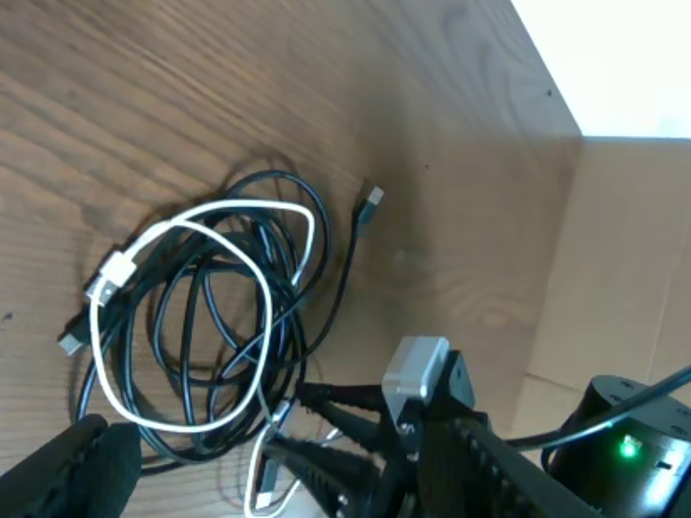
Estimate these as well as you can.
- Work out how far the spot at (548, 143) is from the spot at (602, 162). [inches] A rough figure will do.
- 7 in
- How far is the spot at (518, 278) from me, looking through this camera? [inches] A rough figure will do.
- It's about 33 in away.
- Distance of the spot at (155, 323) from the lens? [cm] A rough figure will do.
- About 28 cm.
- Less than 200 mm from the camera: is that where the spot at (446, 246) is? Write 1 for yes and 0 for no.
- 0
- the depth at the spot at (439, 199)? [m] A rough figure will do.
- About 0.56 m from the camera.
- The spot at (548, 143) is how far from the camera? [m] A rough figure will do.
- Looks like 0.82 m.
